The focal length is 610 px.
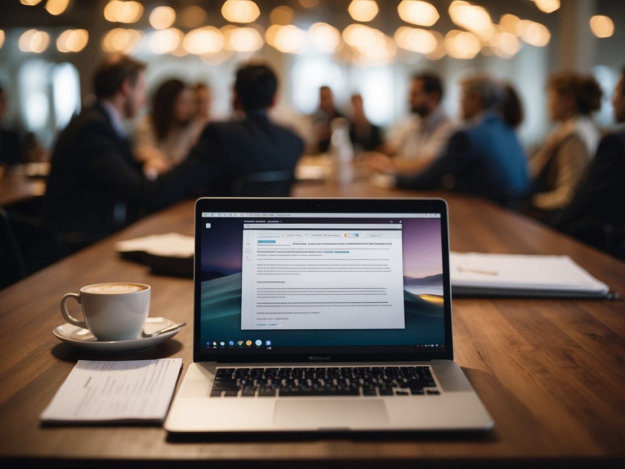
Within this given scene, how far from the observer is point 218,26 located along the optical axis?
9.99 m

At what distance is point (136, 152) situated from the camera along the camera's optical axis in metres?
5.22

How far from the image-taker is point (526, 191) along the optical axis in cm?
394

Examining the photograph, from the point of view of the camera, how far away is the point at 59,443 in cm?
67

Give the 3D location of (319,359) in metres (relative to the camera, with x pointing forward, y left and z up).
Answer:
(0.88, -0.01, -0.18)

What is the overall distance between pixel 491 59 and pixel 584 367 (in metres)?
9.95

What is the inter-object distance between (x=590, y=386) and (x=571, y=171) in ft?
11.2

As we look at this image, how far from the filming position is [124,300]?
920 millimetres

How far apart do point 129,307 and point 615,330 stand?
2.68ft

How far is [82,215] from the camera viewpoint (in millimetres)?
2723

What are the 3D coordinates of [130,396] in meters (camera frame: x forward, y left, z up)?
(0.78, 0.23, -0.21)

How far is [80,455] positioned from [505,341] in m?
0.68

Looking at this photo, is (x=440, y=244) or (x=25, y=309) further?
(x=25, y=309)

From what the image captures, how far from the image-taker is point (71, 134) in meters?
2.60

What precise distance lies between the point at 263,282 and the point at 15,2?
10.3 metres

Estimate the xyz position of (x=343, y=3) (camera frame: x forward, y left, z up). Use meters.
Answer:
(9.41, -0.48, 3.57)

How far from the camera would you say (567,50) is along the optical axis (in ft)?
23.1

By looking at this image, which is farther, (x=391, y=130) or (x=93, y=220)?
(x=391, y=130)

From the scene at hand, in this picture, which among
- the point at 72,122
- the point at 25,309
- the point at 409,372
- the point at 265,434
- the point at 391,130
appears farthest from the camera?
the point at 391,130

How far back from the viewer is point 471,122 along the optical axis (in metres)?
4.32

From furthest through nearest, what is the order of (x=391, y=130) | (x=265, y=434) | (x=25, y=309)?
1. (x=391, y=130)
2. (x=25, y=309)
3. (x=265, y=434)

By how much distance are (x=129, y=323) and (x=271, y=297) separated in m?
0.23

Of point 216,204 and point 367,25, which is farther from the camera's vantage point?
point 367,25
